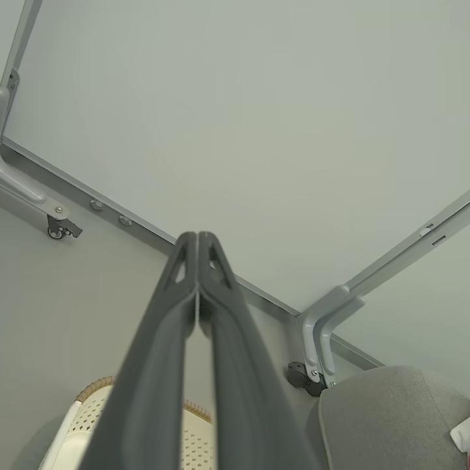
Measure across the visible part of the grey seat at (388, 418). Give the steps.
Physical span ≈ 27.4 cm
Endpoints: (308, 418), (465, 418)
Span in the image = 465 − 308 = 157 px
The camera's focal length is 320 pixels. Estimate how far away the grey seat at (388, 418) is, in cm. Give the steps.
Distance from the camera = focal length × physical span / span in the image = 320 × 27.4 / 157 = 55.8 cm
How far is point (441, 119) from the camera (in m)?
0.62
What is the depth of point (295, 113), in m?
0.65
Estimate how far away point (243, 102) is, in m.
0.64
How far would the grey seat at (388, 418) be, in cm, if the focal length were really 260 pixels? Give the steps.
Distance from the camera = focal length × physical span / span in the image = 260 × 27.4 / 157 = 45.4 cm
